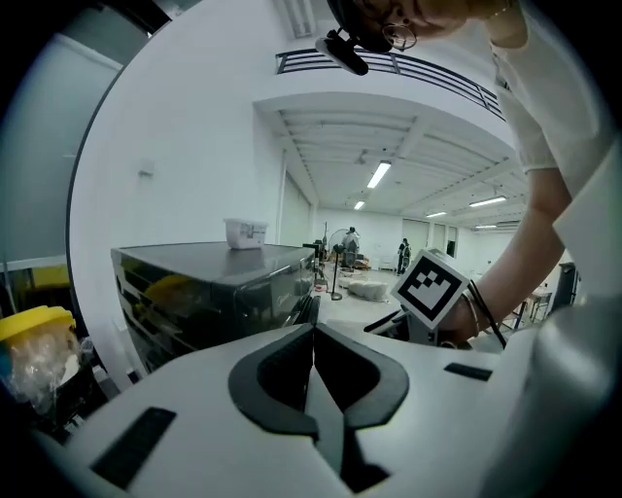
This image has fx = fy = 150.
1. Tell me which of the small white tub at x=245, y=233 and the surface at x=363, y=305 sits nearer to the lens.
The closer one is the small white tub at x=245, y=233.
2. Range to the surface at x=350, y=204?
Somewhere near 468 centimeters.
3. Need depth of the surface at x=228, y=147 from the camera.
Roughly 104 centimeters.
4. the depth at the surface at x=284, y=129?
182 centimeters or so.
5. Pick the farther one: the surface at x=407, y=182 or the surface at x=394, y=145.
The surface at x=407, y=182 is further away.
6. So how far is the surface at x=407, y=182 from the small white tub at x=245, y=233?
Straight line: 451 centimeters.
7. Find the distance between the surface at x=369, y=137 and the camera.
Looks like 199 centimeters.
